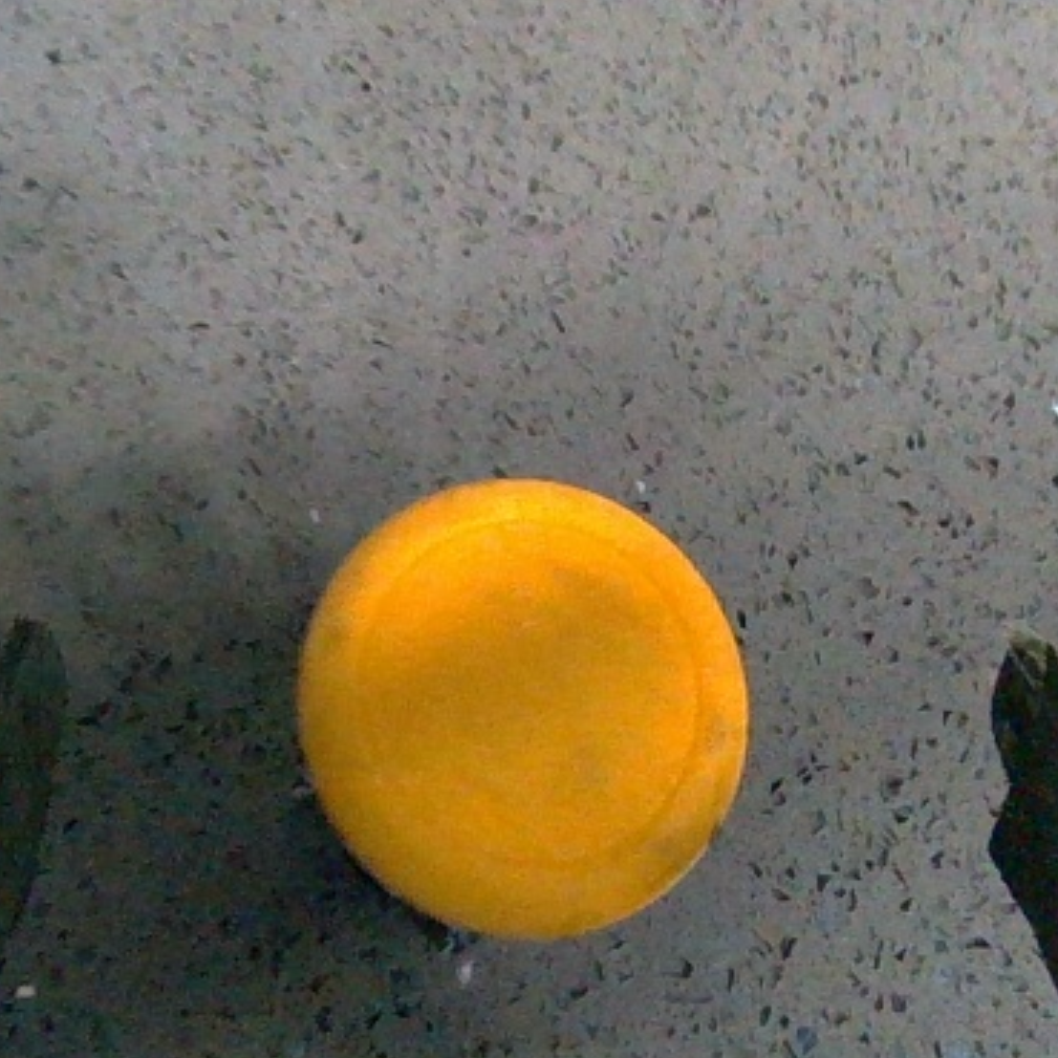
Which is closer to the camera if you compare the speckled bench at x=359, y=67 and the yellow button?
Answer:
yellow button
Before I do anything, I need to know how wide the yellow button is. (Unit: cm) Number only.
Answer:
3.6
